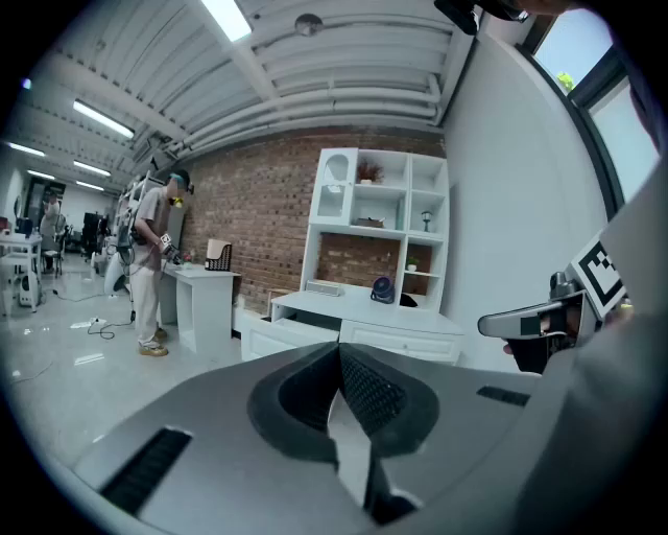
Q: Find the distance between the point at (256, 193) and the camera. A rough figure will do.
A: From where the picture was taken, the point at (256, 193) is about 1.6 metres away.
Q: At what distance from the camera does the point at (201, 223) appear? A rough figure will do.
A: The depth of the point at (201, 223) is 1.7 metres.
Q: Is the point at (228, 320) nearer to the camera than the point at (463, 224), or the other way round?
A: Between the point at (463, 224) and the point at (228, 320), the one more in the foreground is the point at (463, 224).
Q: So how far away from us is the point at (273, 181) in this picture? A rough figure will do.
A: The scene depth at the point at (273, 181) is 1.6 metres.
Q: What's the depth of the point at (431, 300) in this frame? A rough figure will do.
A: The depth of the point at (431, 300) is 1.0 metres.
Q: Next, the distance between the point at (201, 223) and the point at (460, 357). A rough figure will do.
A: Measured point to point, the point at (201, 223) and the point at (460, 357) are 3.1 metres apart.
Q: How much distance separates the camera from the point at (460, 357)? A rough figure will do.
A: The depth of the point at (460, 357) is 0.8 metres.
